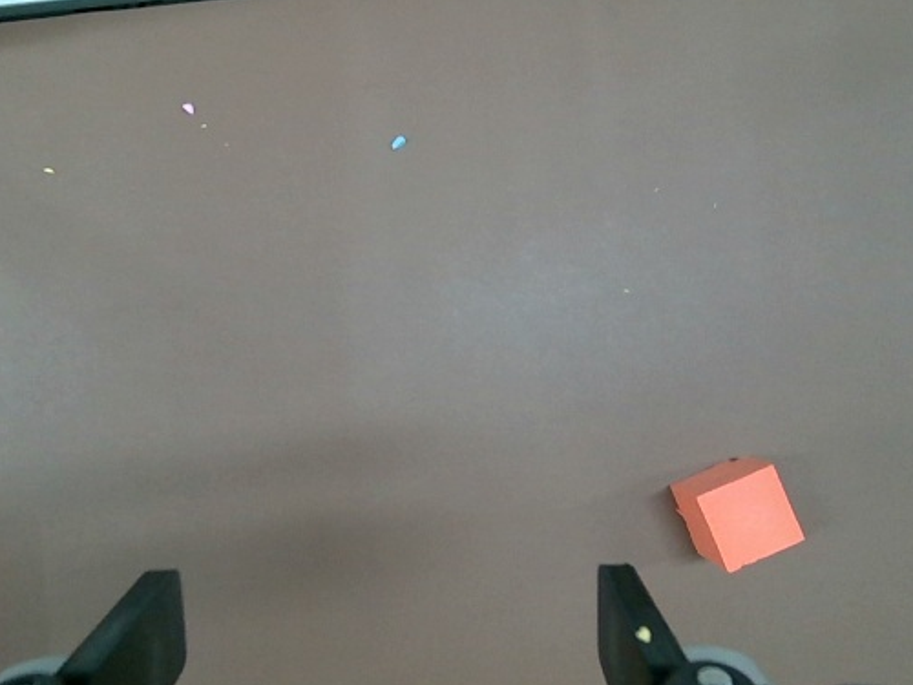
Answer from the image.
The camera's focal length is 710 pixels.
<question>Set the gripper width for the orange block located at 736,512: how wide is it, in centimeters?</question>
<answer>7.2</answer>
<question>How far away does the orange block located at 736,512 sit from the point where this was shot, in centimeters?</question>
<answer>50.3</answer>
